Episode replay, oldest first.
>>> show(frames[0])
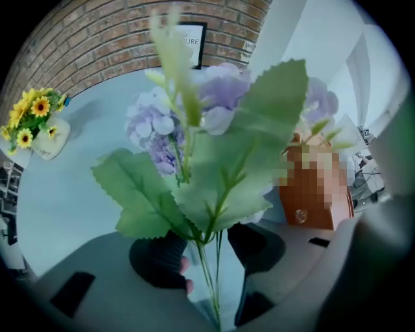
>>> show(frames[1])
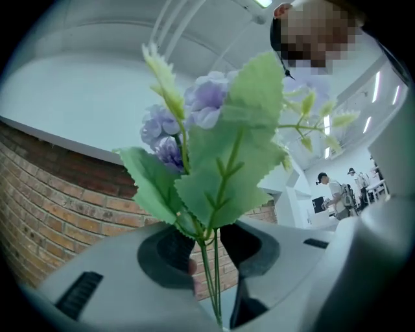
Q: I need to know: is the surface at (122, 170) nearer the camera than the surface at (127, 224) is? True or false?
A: false
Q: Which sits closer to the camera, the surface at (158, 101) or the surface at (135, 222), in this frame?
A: the surface at (135, 222)
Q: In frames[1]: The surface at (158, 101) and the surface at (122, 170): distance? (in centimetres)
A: around 48.3 cm
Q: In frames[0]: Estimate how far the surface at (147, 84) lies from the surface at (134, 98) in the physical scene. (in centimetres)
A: around 8.5 cm
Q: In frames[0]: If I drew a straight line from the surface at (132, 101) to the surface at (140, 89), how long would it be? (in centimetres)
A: around 7.3 cm
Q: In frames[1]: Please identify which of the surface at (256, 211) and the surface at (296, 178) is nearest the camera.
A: the surface at (256, 211)
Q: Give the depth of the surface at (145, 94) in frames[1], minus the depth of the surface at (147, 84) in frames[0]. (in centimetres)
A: 27.7 cm
